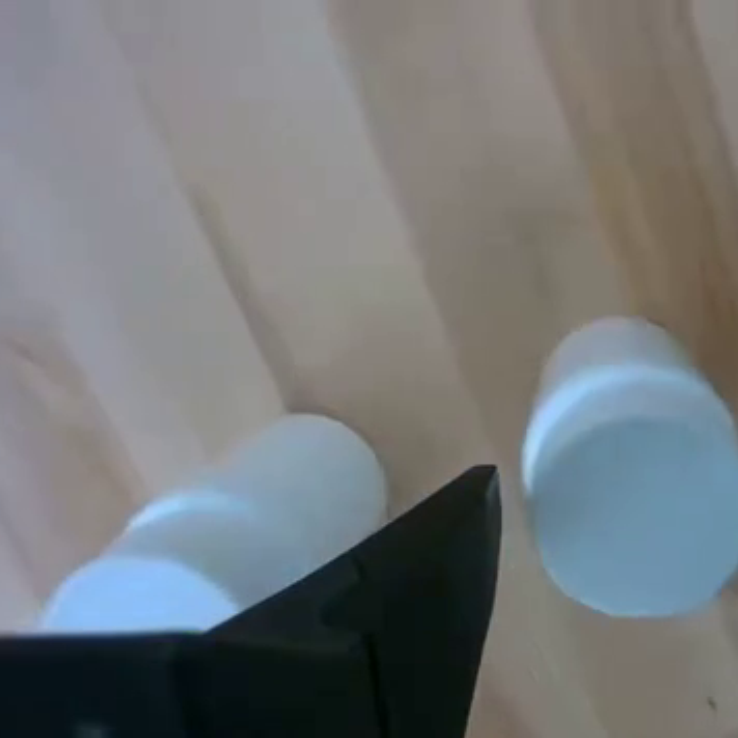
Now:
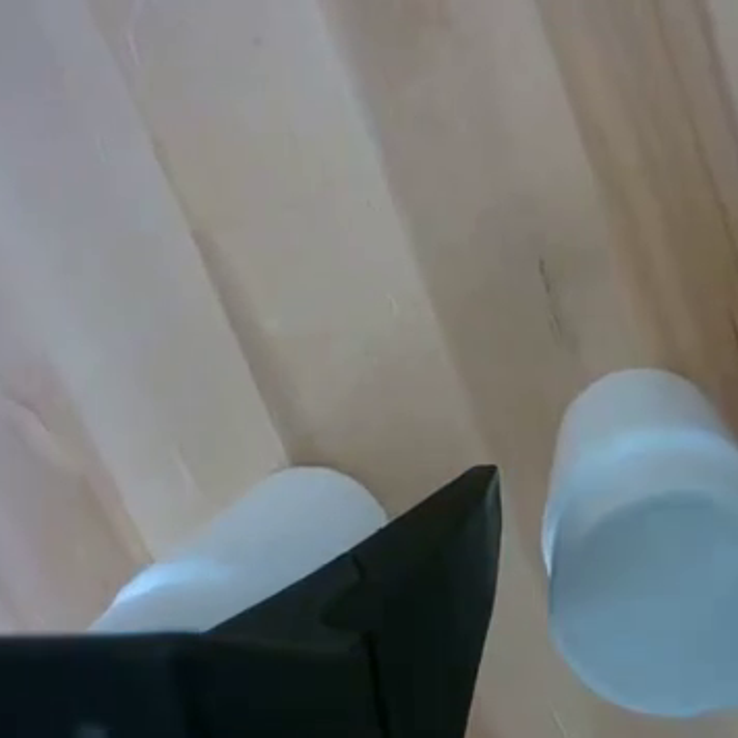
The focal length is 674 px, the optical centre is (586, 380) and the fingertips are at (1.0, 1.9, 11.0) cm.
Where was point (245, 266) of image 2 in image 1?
[240, 230]
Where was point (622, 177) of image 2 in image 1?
[601, 146]
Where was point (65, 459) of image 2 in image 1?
[68, 408]
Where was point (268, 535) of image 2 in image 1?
[269, 471]
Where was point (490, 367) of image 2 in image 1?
[474, 320]
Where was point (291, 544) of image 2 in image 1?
[290, 479]
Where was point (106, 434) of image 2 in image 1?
[108, 385]
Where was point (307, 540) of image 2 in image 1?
[301, 479]
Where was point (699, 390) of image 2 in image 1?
[673, 337]
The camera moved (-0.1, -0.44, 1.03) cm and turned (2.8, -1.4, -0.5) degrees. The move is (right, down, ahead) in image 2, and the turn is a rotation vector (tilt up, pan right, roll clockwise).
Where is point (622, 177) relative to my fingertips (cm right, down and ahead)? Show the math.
Same point in image 1: (601, 146)
Lens distortion: small
Corrected for the turn = (601, 146) rotated by (-2.8, 1.4, 0.5) degrees = (619, 182)
Parallax in y = 182 - 177 = 5 px, too small to triangulate
Depth by eye ≈ 15.7 cm
Right of the camera = (x - centre x) · depth / focal length = (622 - 586) · 15.7 / 674 = 0.8 cm
Down from the camera = (y - centre y) · depth / focal length = (177 - 380) · 15.7 / 674 = -4.7 cm
From the fingertips = (right, down, depth) - fingertips = (0.8, -4.7, 15.7) - (1.0, 1.9, 11.0) = (-0.2, -6.6, 4.7) cm
If I closed now, would that point be between the fingertips? no
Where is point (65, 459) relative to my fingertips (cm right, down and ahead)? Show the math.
Same point in image 1: (68, 408)
Lens distortion: small
Corrected for the turn = (68, 408) rotated by (-2.8, 1.4, 0.5) degrees = (92, 436)
Parallax in x = 92 - 65 = 27 px
Pixels from centre = 92 - 586 = -494 px
Depth = (focal length · move right - pixels from centre · move ahead) / parallax = (674 · (-0.1) - (-494) · 1.03) / 27 = (-67.4 - (-508.82)) / 27 = 441.42 / 27 = 16.3 cm
Right of the camera ≈ -12.8 cm
Down from the camera ≈ 1.9 cm
From the fingertips = (right, down, depth) - fingertips = (-12.8, 1.9, 16.3) - (1.0, 1.9, 11.0) = (-13.8, 0.0, 5.3) cm
If I closed now, would that point be between the fingertips? no
